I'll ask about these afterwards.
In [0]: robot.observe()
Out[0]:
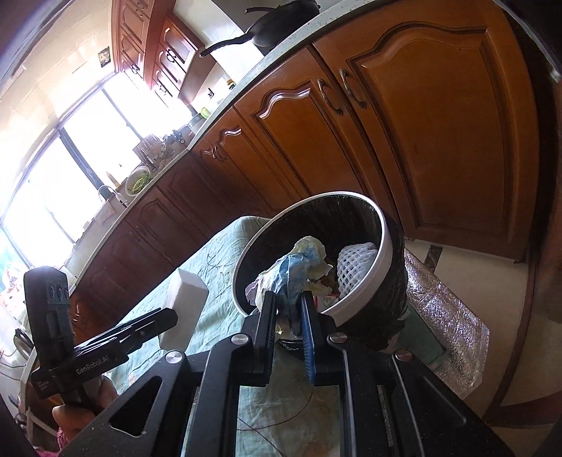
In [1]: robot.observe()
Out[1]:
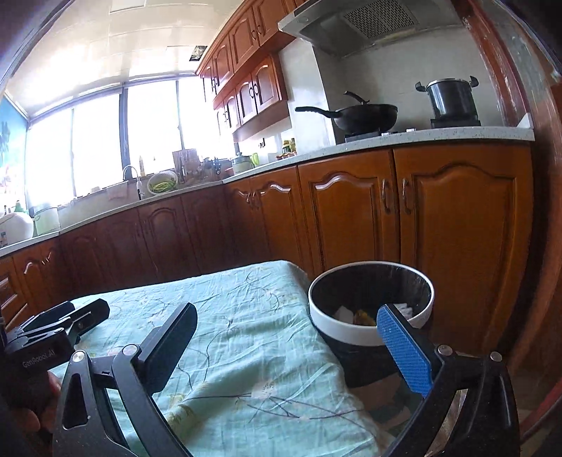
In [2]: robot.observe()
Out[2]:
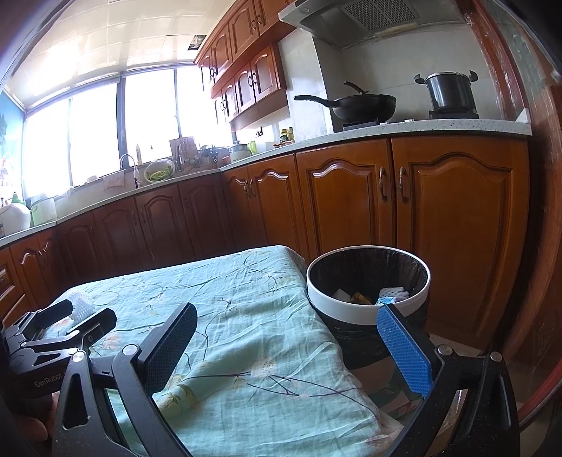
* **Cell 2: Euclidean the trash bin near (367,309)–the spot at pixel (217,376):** 18.9 centimeters
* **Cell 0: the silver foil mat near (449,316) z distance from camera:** 31.4 centimeters
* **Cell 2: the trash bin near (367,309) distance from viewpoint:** 23.5 centimeters
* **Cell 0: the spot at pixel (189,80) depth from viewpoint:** 124.4 centimeters
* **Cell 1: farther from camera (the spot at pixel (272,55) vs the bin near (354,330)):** the spot at pixel (272,55)
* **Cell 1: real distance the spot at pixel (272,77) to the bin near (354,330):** 158.6 centimeters
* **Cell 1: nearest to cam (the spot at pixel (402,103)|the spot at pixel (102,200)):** the spot at pixel (402,103)
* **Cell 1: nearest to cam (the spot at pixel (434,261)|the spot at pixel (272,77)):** the spot at pixel (434,261)
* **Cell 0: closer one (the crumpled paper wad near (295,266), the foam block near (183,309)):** the crumpled paper wad
